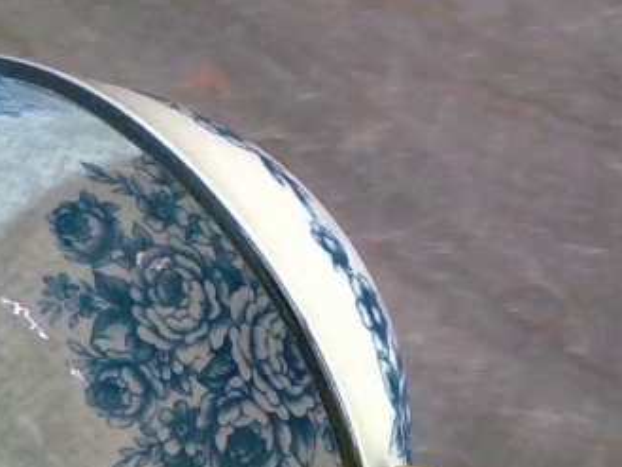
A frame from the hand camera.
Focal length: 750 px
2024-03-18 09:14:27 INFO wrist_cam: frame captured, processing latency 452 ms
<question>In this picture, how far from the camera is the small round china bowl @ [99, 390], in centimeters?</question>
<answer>Estimated at 16.2 cm.</answer>
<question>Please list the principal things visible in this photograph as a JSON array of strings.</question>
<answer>["bowl with a floral pattern", "grey-brown surface"]</answer>
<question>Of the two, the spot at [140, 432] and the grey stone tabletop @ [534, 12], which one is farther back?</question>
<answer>That would be the grey stone tabletop @ [534, 12].</answer>
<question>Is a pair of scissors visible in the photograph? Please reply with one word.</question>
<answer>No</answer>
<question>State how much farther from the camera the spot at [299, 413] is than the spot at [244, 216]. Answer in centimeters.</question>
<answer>My estimate is 5.0 cm.</answer>
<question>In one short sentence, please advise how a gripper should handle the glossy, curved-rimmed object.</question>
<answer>Grip its rim gently and lift it slowly, as it may be breakable.</answer>
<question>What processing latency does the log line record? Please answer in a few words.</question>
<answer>452 ms</answer>
